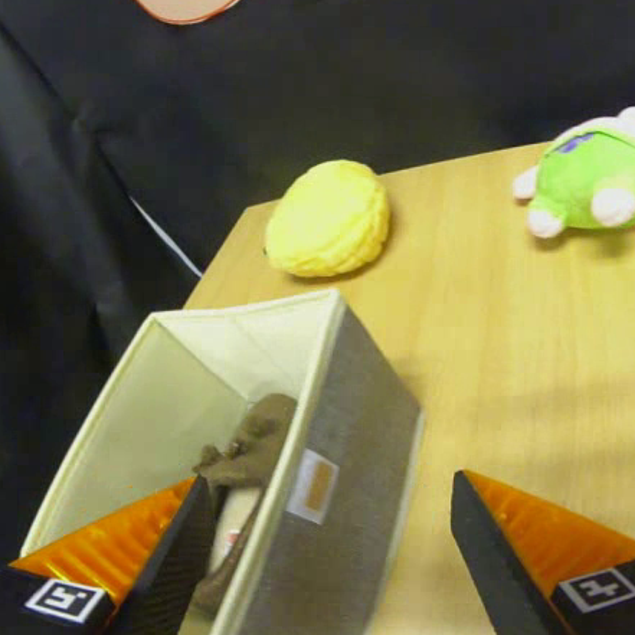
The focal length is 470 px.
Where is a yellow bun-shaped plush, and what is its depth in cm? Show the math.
Pixel: (326, 228)
Edges: (271, 218), (389, 218)
Span in pixels = 389 - 271 = 118 px
Actual span ~ 13.7 cm
Depth = focal length * actual span / span in pixels = 470 * 13.7 / 118 = 54.6 cm
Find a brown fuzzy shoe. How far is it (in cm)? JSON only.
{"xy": [236, 468], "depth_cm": 37.4}
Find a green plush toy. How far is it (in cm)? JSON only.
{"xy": [588, 187], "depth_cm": 35.9}
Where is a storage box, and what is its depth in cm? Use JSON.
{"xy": [210, 360], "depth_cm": 39.5}
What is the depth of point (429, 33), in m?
0.574
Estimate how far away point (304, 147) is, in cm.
80.8
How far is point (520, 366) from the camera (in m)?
0.373
